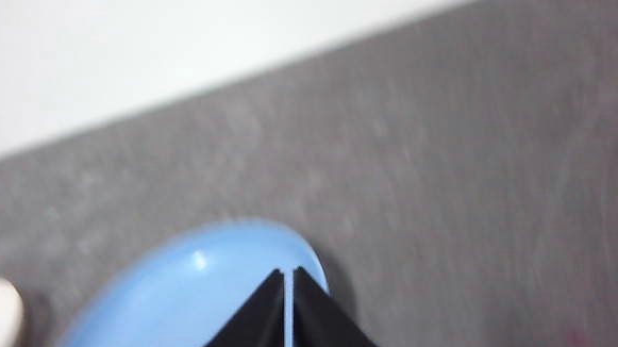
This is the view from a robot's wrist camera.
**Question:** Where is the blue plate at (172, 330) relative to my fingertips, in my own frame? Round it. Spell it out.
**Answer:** Left eight centimetres; down sixteen centimetres; forward seventeen centimetres.

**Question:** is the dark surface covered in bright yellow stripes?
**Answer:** no, it's a plain dark grey without any yellow stripes.

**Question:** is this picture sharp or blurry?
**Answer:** it's pretty blurry, with soft edges all over.

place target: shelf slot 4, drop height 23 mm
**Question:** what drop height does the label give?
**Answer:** the label gives a drop height of 23 mm.

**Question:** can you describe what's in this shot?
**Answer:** a shiny light blue rounded object, maybe a plate or bowl, sits on a dark grey surface near the bottom left. a black gripper pokes in at the bottom, with a bit of something pale at the left edge and a hint of pink in the bottom right corner. the area across the top left is plain white.

